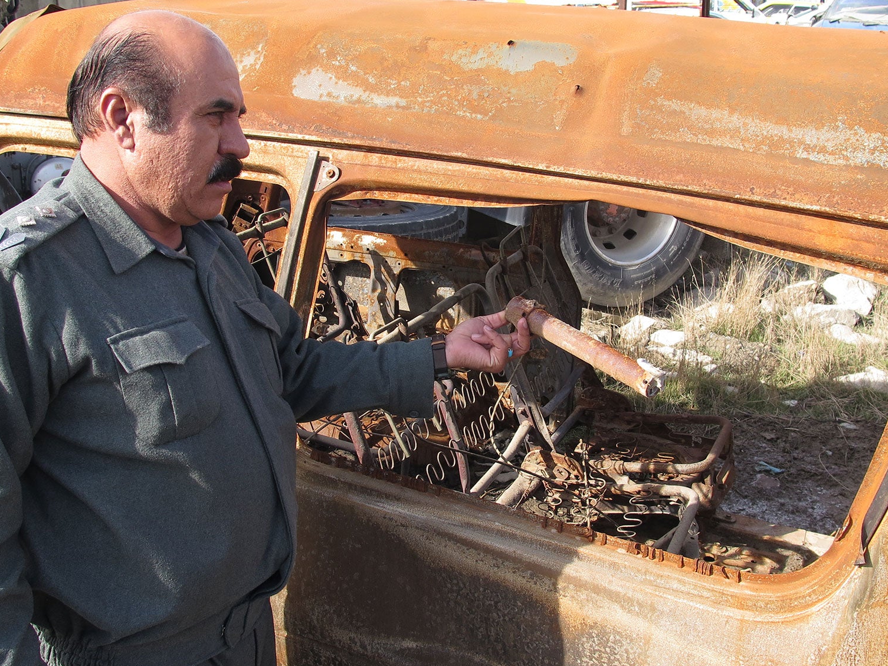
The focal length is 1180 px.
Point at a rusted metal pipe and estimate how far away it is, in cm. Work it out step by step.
Location: (582, 345)
Endpoints: (507, 303), (657, 389)
Size in the image = √((657 - 507)² + (389 - 303)²) = 173 px
Actual size ≈ 26.0 cm
Depth = focal length × actual size / size in the image = 1180 × 26.0 / 173 = 177.3 cm
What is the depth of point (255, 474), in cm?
169.1
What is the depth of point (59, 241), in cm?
161.5
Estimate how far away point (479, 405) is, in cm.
256.0
